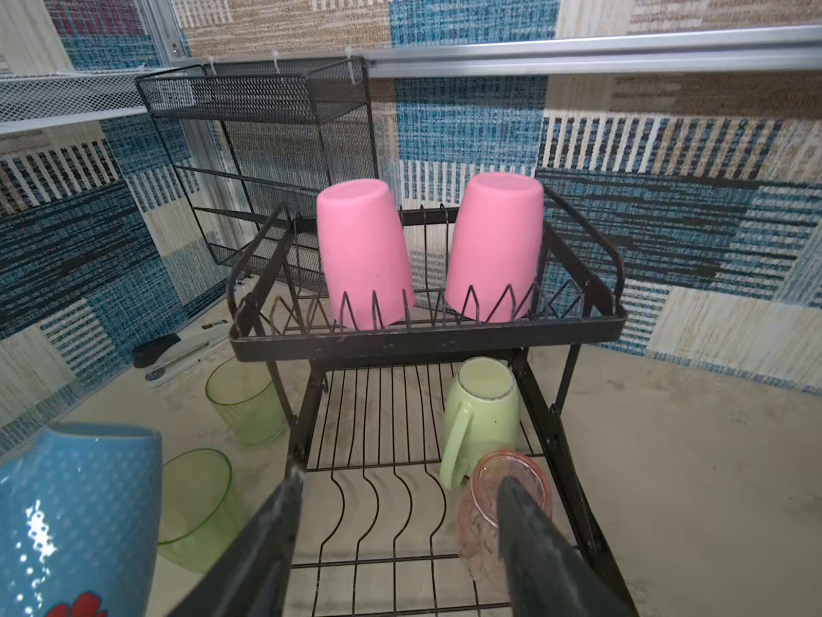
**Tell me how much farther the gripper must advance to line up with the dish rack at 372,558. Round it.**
about 5 inches

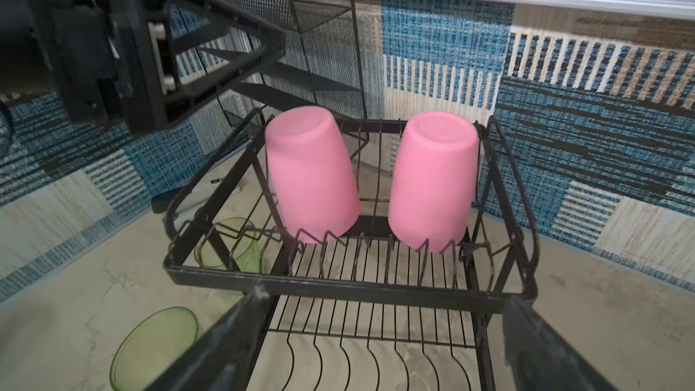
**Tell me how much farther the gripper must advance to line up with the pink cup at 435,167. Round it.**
about 6 inches

